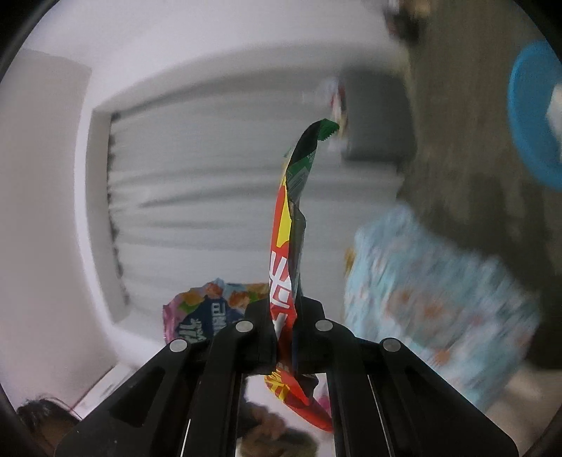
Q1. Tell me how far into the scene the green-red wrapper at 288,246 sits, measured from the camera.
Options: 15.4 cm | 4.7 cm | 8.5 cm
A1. 8.5 cm

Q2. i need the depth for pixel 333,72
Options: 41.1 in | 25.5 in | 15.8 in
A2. 41.1 in

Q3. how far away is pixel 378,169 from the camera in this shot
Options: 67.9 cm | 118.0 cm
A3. 118.0 cm

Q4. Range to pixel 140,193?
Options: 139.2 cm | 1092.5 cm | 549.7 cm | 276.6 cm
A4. 139.2 cm

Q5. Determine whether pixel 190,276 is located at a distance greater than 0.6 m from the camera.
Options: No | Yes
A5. Yes

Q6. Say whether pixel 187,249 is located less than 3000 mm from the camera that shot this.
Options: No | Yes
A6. Yes

